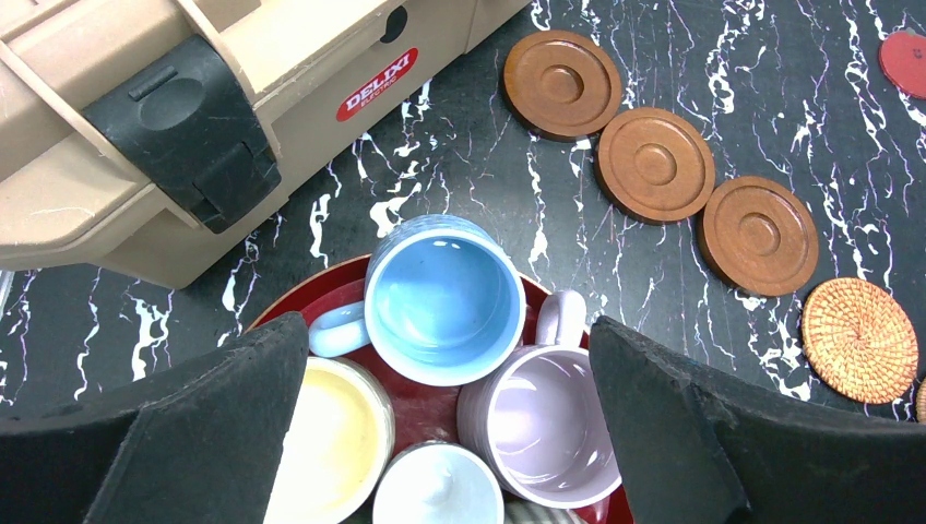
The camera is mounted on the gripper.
**Question:** If the camera turned toward the smaller-looking woven coaster located at x=859, y=337 and badly overshot, from which edge of the view would the smaller-looking woven coaster located at x=859, y=337 leave, right or left?
**Answer:** left

**Question:** Would the wooden coaster located at x=654, y=164 be in the half of this photo touching the neighbouring image if the neighbour went on the left?
**Answer:** no

**Question:** To push the red coaster located at x=901, y=55 out of the shot without it ever being centred, should the camera turn left or right?
**Answer:** left

